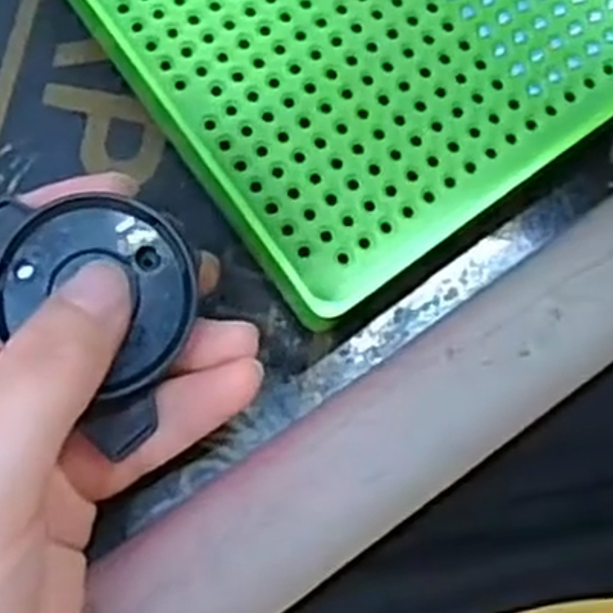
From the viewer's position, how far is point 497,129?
0.264 meters

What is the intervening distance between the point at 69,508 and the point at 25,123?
0.104 metres

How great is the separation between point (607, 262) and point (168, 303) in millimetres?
114

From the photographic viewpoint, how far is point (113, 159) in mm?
268

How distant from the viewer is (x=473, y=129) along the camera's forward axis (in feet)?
0.867

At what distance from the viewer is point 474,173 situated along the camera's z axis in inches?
10.32

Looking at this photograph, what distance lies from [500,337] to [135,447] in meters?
0.093

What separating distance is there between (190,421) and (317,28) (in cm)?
11.3

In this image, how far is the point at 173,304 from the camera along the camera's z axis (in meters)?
0.216

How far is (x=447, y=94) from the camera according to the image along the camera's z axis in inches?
10.43

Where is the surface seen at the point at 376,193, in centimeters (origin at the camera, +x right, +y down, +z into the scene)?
(1.8, -3.0, 25.9)

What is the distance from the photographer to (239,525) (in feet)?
0.794

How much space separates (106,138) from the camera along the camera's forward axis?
269 millimetres

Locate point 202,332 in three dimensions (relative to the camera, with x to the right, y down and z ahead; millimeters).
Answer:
(-23, 5, 222)

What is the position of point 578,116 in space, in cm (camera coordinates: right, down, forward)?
(7.3, -5.1, 26.6)

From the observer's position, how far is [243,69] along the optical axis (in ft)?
0.865
